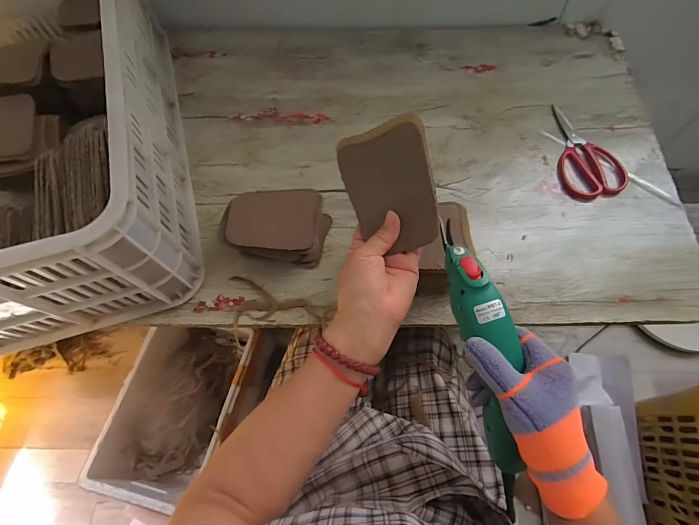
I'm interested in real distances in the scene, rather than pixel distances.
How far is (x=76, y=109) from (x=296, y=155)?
0.332 m

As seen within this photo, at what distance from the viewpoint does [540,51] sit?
0.682 metres

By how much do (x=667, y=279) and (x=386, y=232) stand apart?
0.450 m

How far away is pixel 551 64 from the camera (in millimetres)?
666

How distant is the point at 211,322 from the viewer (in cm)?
49.9

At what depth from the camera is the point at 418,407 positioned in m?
0.494

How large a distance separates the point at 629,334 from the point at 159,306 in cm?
118.4

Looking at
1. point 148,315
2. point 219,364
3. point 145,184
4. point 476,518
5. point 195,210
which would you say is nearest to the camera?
point 476,518

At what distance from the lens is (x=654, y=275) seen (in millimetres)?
486

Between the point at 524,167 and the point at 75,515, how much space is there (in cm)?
129.4

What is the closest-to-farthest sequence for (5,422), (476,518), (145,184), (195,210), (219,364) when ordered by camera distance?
1. (476,518)
2. (145,184)
3. (195,210)
4. (219,364)
5. (5,422)

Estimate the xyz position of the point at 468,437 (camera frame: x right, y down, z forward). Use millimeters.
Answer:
(158, 232, 452)

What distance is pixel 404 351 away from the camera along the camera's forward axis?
563 mm

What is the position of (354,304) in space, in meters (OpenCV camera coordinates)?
(0.005, 0.038, 0.313)

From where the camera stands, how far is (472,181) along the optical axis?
22.57 inches

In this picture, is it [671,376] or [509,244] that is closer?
[509,244]

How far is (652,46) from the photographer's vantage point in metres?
1.460

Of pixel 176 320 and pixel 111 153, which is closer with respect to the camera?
pixel 111 153

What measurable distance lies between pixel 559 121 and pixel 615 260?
269 mm

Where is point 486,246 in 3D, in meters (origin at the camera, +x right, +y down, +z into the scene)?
(0.209, -0.024, 0.524)

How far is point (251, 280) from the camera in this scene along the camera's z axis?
20.20 inches

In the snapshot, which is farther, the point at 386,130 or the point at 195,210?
the point at 195,210

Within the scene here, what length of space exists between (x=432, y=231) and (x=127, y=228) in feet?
0.969
